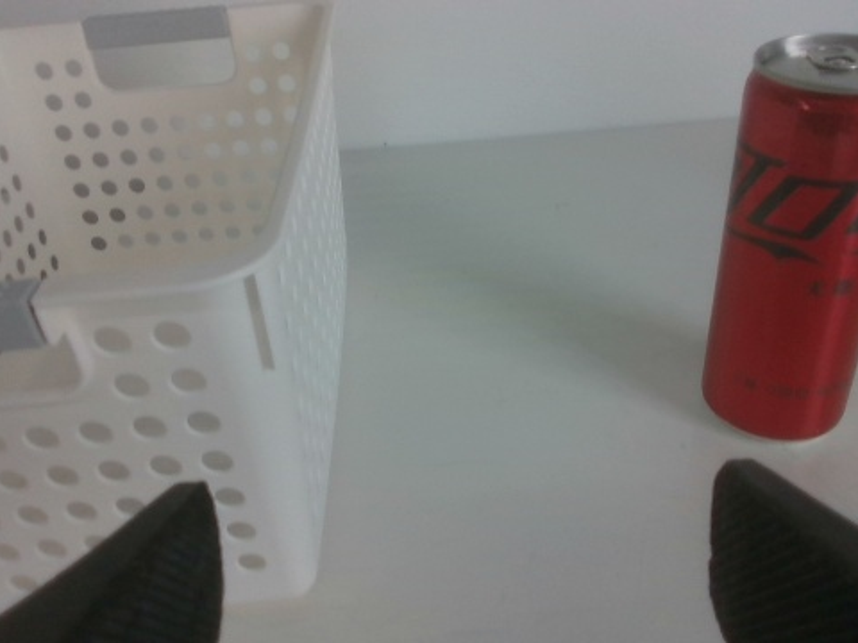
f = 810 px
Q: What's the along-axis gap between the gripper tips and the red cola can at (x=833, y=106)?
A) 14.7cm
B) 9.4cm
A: A
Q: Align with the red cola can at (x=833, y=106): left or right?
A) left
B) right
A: B
